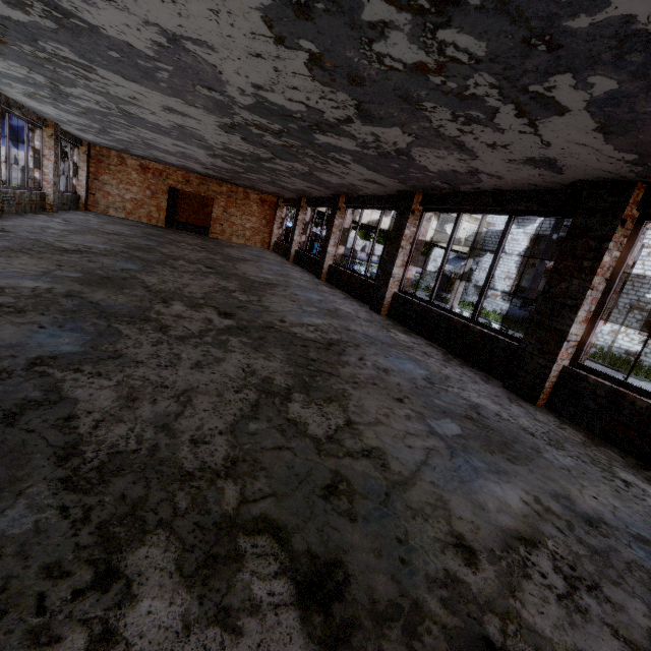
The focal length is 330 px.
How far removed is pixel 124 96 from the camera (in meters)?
6.07

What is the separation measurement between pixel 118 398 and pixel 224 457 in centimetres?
109

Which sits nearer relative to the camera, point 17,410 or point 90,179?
point 17,410

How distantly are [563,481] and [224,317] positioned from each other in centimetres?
477

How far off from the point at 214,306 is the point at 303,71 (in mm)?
3755

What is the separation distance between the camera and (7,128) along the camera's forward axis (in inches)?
372

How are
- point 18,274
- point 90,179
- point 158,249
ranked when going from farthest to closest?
point 90,179 → point 158,249 → point 18,274

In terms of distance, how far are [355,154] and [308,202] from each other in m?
9.90

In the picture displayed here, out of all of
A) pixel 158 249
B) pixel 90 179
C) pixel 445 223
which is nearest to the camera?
pixel 158 249

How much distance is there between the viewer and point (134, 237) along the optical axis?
38.0 ft

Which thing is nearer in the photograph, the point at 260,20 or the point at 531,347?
the point at 260,20

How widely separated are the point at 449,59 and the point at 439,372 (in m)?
4.05

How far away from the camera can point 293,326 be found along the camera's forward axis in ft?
19.1

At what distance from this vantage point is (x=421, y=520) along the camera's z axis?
2188 millimetres

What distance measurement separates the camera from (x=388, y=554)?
1876mm

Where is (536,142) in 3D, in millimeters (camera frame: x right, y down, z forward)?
(2404, -2079, 3707)

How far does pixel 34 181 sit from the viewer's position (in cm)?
1202

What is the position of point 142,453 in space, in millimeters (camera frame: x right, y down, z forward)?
(-1212, 847, 2160)

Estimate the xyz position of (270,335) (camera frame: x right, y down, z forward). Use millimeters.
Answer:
(-860, 150, 5047)

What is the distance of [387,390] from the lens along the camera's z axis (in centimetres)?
412

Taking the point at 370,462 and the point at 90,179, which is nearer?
the point at 370,462

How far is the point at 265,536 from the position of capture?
70.9 inches

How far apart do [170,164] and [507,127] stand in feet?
56.5
